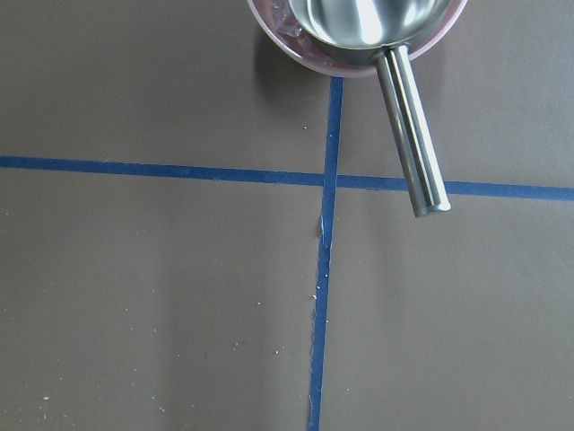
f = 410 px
Query: Depth to the spot at pixel 68,239, please. Measure in mm. Digits only.
Result: 354
Query: Need depth of the spot at pixel 466,141 from the camera. Measure in mm. Digits only.
Result: 330
Query: Give the 3D distance separating the spot at pixel 466,141 and the spot at pixel 265,173. Measure in mm. Digits only.
Result: 163
Query: How far away from the viewer does the spot at pixel 195,31 sit? Measure in mm. Digits only.
Result: 341
Query: Guess how far the spot at pixel 160,280 is from the lens. Measure in mm. Digits only.
Result: 350
Query: Check: the spot at pixel 249,72 nearer than 270 mm to camera?
Result: Nope
Query: How far away from the viewer does the spot at pixel 274,315 sit? Measure in mm. Digits only.
Result: 344
